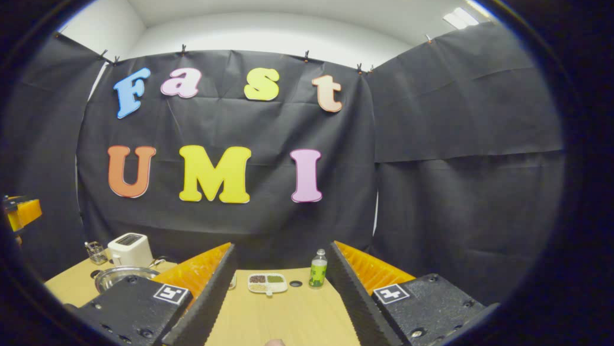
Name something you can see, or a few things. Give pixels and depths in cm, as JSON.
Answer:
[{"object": "divided snack dish", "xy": [267, 283], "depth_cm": 65.3}]

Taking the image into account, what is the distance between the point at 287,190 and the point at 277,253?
40.3 centimetres

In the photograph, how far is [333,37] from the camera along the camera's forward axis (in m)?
1.227

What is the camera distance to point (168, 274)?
74mm

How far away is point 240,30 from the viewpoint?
0.954 meters

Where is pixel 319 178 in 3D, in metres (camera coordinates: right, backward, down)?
(0.069, -1.071, 0.034)

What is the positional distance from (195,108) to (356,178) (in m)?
1.029

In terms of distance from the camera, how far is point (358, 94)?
3.982 feet

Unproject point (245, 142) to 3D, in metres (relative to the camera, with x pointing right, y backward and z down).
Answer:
(-0.313, -0.929, -0.176)

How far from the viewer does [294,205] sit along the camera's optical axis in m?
1.013

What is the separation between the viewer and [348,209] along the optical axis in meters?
1.131

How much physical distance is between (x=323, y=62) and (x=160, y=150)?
3.989ft

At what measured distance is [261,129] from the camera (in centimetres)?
96.8

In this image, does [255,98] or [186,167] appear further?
[255,98]

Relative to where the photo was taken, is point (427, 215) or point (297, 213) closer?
point (427, 215)

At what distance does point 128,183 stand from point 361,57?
1.951 meters

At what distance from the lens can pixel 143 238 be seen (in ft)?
1.879
